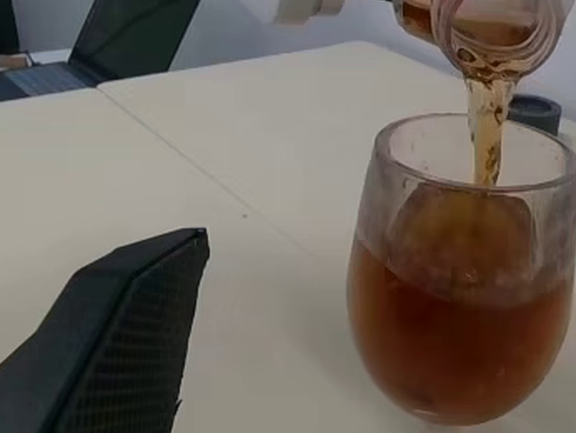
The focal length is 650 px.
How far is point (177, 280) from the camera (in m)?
0.087
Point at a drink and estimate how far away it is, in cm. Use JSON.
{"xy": [458, 315], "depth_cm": 17.5}
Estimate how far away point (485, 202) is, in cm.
17.0
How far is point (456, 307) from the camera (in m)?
0.174
